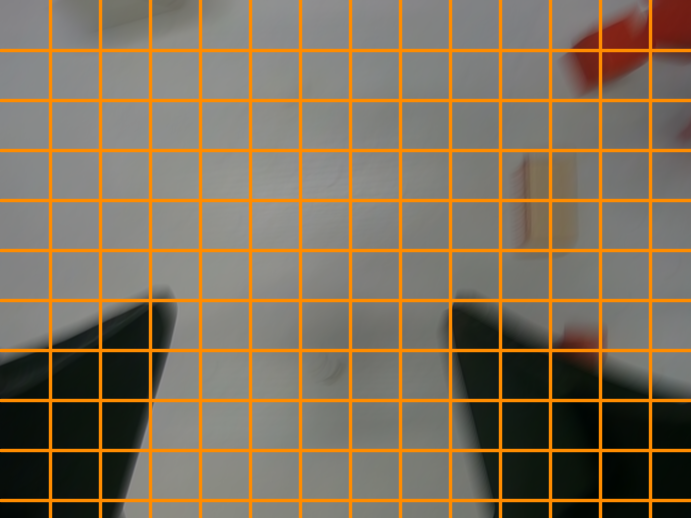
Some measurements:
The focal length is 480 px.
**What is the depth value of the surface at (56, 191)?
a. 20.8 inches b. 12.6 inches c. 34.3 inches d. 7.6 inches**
b

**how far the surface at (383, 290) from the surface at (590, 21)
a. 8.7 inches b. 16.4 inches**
a

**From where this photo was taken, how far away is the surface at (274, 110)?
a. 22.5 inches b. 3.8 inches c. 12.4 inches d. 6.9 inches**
c

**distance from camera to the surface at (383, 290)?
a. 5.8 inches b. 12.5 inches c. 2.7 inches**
b

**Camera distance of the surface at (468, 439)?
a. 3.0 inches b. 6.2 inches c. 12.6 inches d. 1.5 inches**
c

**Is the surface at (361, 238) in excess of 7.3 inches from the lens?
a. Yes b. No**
a

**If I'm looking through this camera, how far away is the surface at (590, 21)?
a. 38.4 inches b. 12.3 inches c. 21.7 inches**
b

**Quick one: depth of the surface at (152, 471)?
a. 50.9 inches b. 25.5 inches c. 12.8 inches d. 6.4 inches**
c

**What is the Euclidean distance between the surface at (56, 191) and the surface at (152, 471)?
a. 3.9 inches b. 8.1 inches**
b

